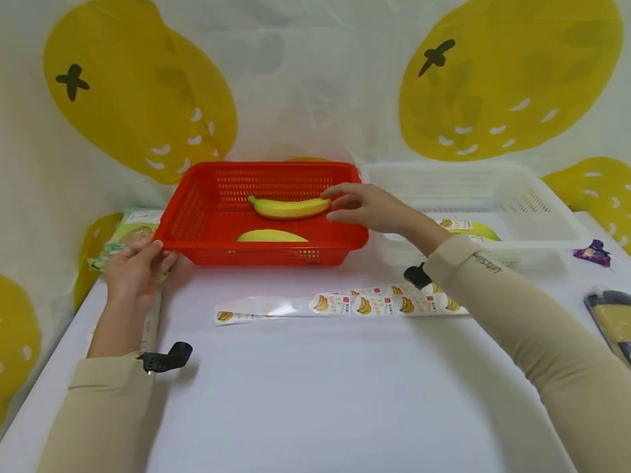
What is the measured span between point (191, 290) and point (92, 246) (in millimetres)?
236

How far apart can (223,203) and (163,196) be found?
0.12 m

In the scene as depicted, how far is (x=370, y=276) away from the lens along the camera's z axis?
0.56 meters

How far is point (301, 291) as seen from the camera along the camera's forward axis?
54.2cm

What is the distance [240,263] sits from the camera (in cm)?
57.5

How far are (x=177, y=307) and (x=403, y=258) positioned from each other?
408 millimetres

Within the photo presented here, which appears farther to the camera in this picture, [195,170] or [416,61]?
[195,170]

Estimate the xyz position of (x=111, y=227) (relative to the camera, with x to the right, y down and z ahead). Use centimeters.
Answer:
(-43.1, -2.1, 66.0)

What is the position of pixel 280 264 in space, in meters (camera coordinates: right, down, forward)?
(-0.064, 0.056, 0.575)

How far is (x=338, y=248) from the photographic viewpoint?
23.08 inches

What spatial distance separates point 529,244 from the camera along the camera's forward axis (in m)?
0.60

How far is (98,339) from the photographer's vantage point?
37.3 cm

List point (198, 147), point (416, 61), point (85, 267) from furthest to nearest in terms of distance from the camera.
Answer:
point (198, 147) > point (85, 267) > point (416, 61)

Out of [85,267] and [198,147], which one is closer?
[85,267]

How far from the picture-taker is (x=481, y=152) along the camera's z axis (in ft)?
2.12

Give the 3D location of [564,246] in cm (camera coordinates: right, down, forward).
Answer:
(47.9, 2.2, 61.2)

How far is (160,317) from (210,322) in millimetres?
86

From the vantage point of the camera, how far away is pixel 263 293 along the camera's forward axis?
21.26 inches

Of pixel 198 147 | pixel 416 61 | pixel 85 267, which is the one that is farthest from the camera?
pixel 198 147

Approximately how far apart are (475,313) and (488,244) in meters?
0.30

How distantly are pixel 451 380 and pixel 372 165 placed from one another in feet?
1.48

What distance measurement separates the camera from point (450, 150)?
644 mm

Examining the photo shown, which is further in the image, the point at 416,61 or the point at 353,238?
the point at 353,238
